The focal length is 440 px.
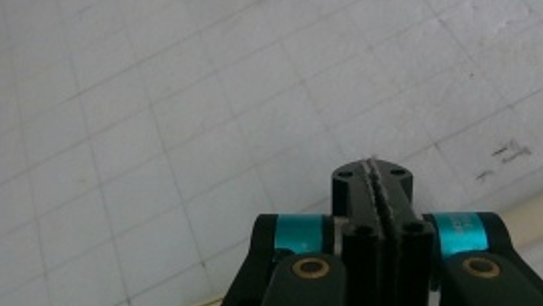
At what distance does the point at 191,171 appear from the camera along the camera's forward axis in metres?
0.136

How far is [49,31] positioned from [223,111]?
0.091 metres

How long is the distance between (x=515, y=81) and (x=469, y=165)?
0.029 meters

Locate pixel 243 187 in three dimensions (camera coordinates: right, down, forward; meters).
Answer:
(-0.008, 0.010, 0.129)

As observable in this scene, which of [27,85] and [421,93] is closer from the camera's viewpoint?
[421,93]

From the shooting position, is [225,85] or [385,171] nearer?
[385,171]

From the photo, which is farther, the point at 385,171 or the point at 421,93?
the point at 421,93

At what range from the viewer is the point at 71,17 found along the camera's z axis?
0.186 m

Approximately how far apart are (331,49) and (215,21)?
46 millimetres

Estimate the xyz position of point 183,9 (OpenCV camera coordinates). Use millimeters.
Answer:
(-32, -53, 168)

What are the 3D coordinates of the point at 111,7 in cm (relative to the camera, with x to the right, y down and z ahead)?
(-6.1, -5.6, 18.1)

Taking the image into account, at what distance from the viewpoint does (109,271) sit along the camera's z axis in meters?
0.130

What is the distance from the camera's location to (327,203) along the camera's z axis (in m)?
0.118

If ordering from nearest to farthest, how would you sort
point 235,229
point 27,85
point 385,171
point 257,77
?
point 385,171 → point 235,229 → point 257,77 → point 27,85

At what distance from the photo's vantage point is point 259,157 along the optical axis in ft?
0.430

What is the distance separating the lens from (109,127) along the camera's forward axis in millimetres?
154

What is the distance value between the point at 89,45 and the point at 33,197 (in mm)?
61

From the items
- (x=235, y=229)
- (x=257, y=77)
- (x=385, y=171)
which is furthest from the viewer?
(x=257, y=77)

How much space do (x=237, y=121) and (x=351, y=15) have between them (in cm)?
5.1

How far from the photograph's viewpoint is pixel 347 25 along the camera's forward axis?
0.467 ft

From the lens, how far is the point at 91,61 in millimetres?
171

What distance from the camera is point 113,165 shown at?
14.7 cm

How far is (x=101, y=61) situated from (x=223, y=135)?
2.48 inches
